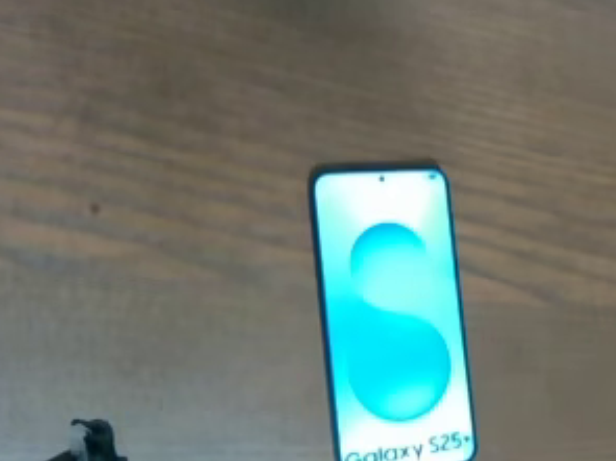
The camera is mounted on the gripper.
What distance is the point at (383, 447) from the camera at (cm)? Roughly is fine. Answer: Approximately 33 cm
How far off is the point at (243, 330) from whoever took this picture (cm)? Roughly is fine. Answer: Approximately 33 cm
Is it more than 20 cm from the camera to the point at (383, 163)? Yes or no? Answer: Yes
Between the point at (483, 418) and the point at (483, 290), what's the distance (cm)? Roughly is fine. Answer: Approximately 7 cm
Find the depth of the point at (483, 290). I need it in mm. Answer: Approximately 366 mm
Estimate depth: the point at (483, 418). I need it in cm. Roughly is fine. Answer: Approximately 36 cm
